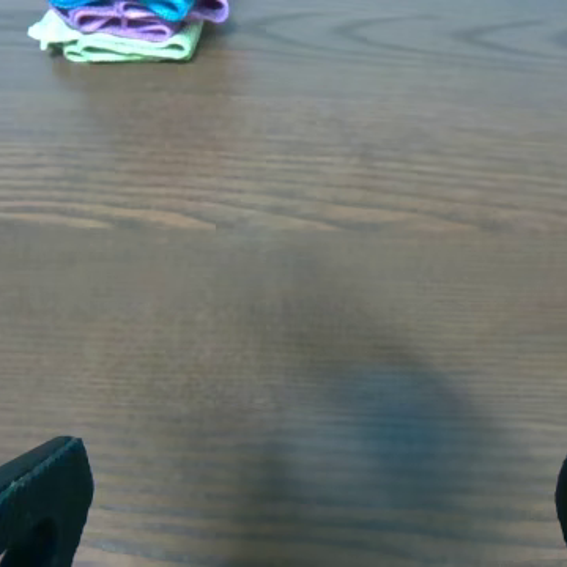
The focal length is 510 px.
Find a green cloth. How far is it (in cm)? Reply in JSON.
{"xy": [87, 48], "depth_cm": 40.3}
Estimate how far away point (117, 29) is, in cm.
39.4
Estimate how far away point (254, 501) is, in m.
0.211
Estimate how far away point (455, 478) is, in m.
0.220
